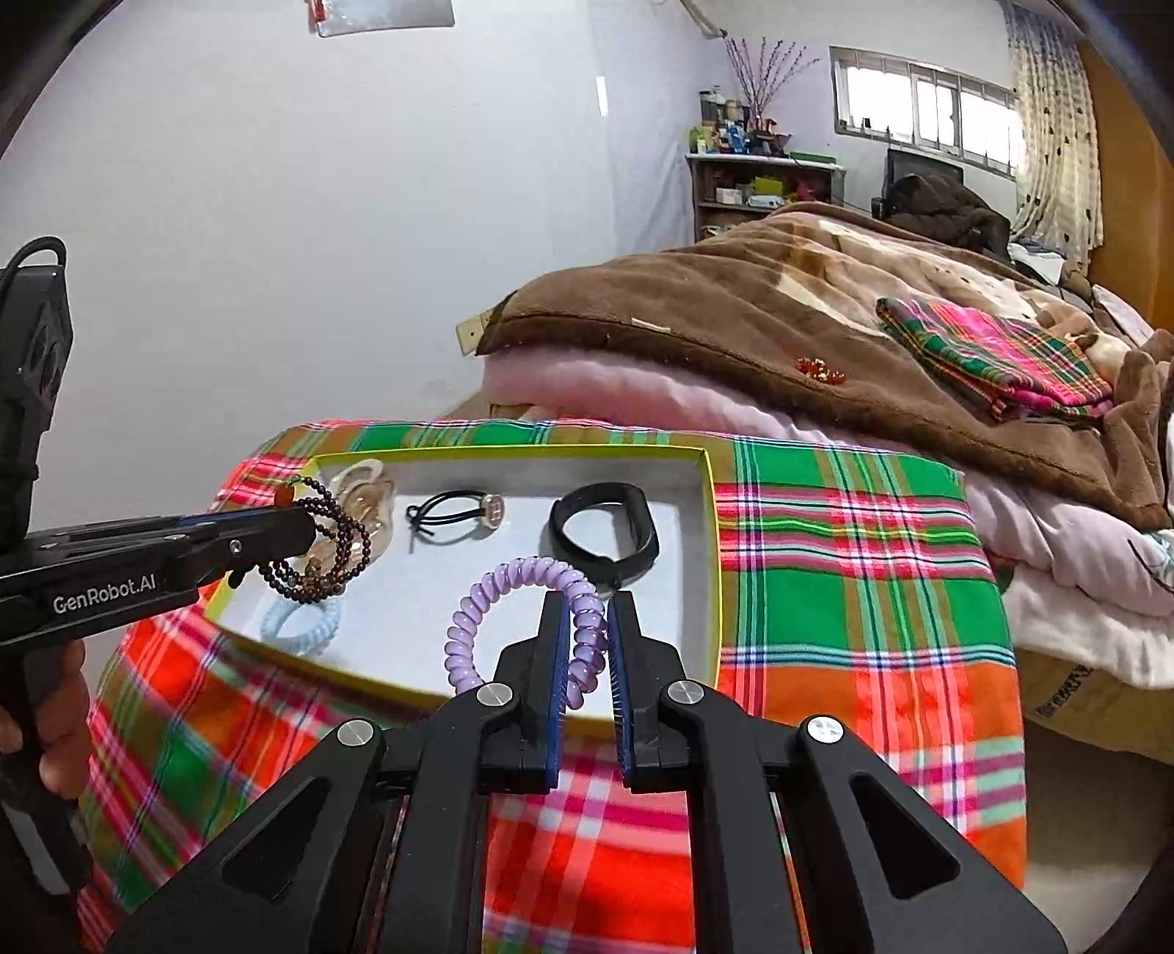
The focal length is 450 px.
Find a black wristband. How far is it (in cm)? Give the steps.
Pixel: (605, 571)
Edges: (554, 552), (652, 521)
Size in pixels = sqrt((652 - 554)^2 + (552 - 521)^2) = 103 px
Physical size: about 5.1 cm
Distance = focal length * physical size / size in pixels = 450 * 5.1 / 103 = 22.3 cm
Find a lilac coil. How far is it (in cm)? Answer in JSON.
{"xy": [527, 571], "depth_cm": 13.6}
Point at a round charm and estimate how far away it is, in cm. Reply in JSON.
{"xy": [491, 505], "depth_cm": 25.1}
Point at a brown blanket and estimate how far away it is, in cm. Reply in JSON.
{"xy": [789, 286], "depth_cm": 52.0}
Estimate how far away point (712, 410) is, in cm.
38.2
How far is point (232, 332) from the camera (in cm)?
64.7
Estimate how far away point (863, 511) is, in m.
0.229
